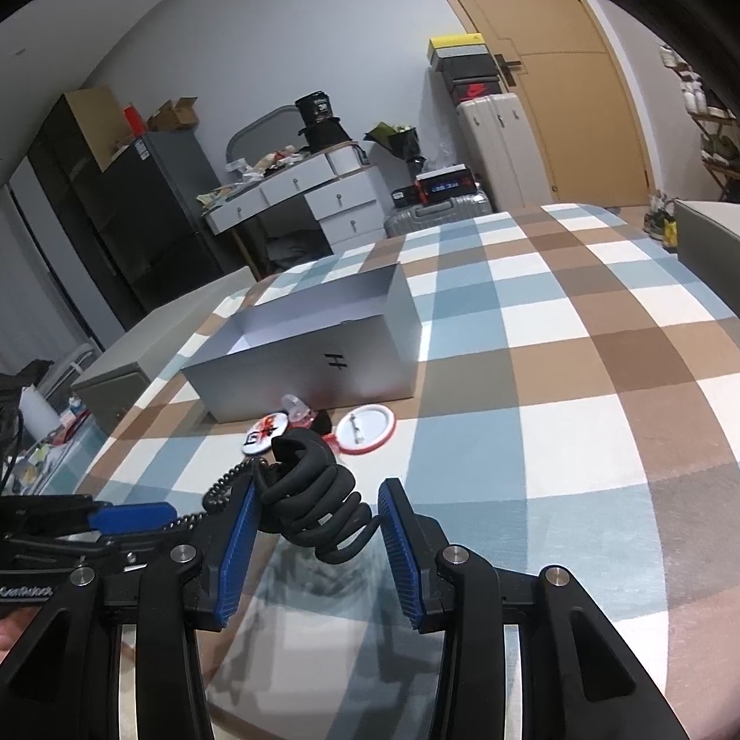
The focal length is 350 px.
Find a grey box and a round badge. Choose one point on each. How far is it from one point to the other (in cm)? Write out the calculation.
Grey box: pixel (338, 342), depth ≈ 21.7 cm
Round badge: pixel (367, 427), depth ≈ 22.1 cm
Gap across the image ≈ 5.6 cm
Depth gap = 22.1 − 21.7 = 0.4 cm
Total distance = √(gap across the image² + depth gap²) = √(5.6² + 0.4²) = 5.6 cm
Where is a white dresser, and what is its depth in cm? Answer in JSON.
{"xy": [348, 198], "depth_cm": 150.8}
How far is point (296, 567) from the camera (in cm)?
16.2
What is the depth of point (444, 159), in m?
1.303
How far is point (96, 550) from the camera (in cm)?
12.8
